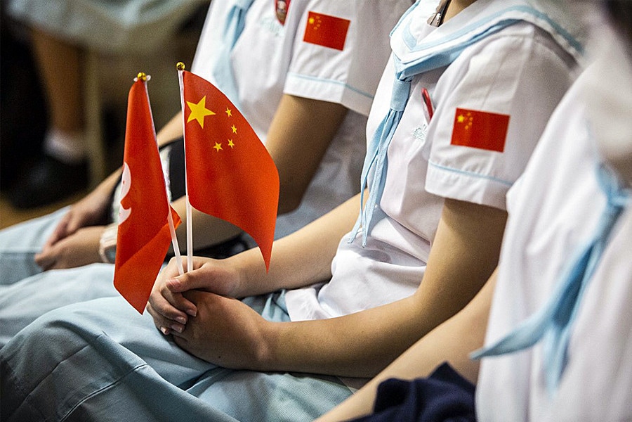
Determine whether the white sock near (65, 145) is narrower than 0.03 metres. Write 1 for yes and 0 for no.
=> 0
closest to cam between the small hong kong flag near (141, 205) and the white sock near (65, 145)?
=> the small hong kong flag
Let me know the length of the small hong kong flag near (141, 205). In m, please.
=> 0.26 metres
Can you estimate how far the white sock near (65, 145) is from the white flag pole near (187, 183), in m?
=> 1.52 metres
